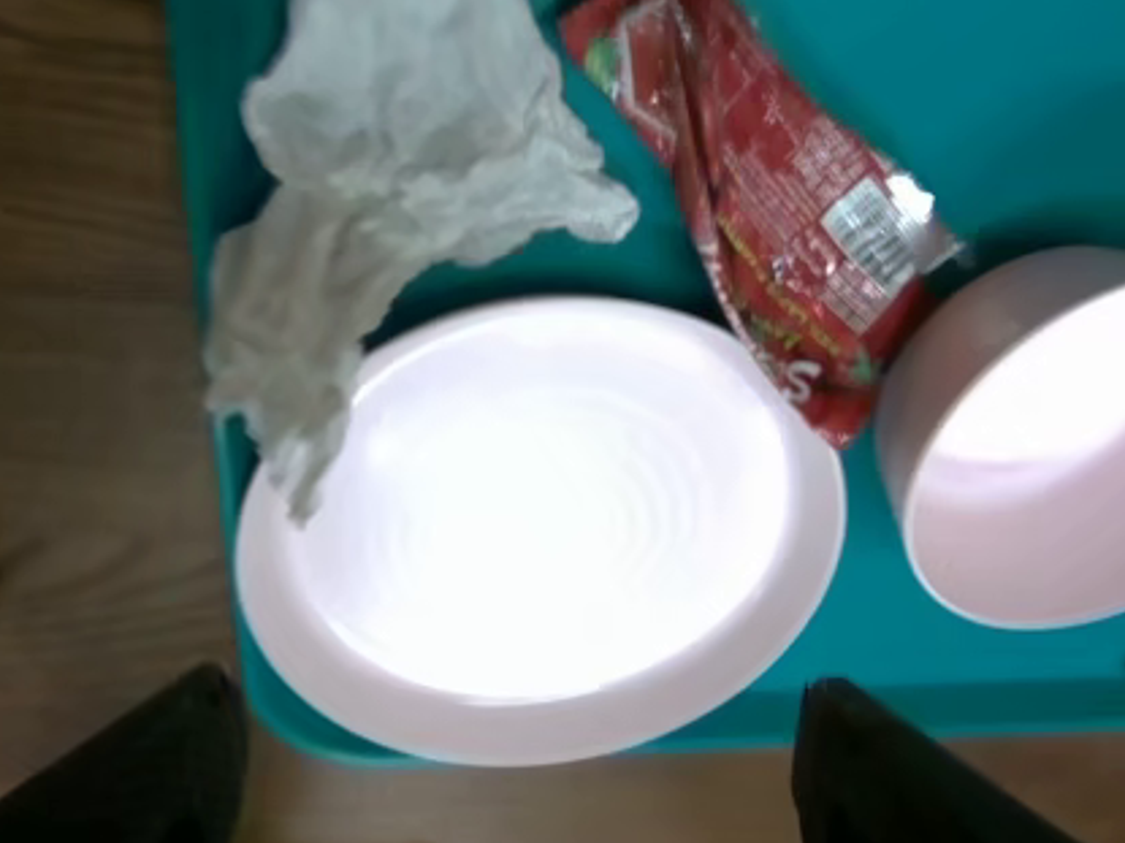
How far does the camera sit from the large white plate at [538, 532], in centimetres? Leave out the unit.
29.3
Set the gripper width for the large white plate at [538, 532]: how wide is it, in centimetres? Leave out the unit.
18.5
